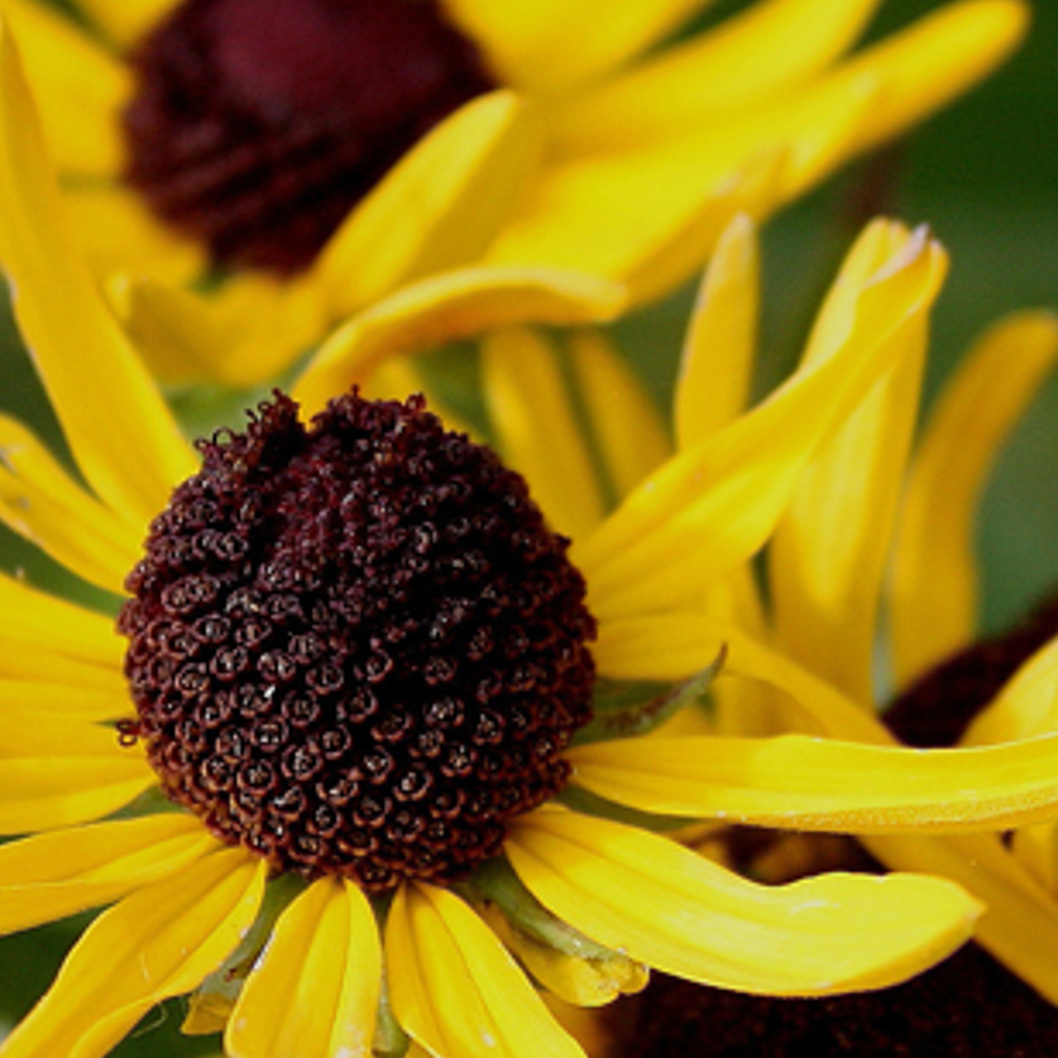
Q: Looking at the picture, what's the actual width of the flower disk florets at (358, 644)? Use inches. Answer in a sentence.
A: The width across the flower disk florets at (358, 644) works out to 0.6 in.
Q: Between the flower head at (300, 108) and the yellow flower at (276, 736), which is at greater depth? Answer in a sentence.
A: Comparing the yellow flower at (276, 736) and the flower head at (300, 108), the more distant object is the flower head.
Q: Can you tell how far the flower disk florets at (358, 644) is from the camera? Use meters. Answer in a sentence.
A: In camera coordinates, the flower disk florets at (358, 644) has a depth of 0.113 m.
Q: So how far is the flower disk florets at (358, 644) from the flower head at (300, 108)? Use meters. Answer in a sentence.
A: Going straight from the flower disk florets at (358, 644) to the flower head at (300, 108) covers 0.048 m.
